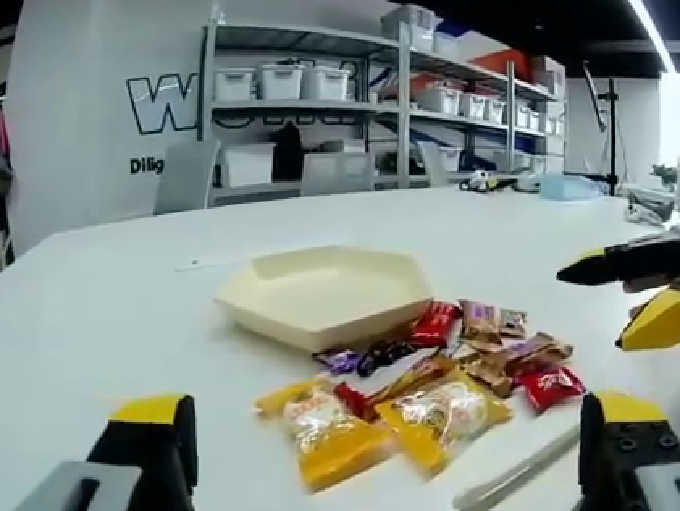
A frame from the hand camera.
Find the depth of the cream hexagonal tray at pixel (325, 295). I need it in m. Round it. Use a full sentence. In this image, the depth of the cream hexagonal tray at pixel (325, 295) is roughly 0.36 meters.
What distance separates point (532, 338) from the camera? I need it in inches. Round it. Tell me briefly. Looking through the camera, point (532, 338) is about 9 inches away.
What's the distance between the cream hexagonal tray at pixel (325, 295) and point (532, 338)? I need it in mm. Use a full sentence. Measured in 3D, the distance from the cream hexagonal tray at pixel (325, 295) to point (532, 338) is 212 millimeters.
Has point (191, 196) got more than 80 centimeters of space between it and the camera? Yes.
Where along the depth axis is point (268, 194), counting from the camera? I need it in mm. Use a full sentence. Seen from the camera, point (268, 194) lies at a depth of 2323 millimeters.
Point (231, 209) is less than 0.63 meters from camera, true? No.
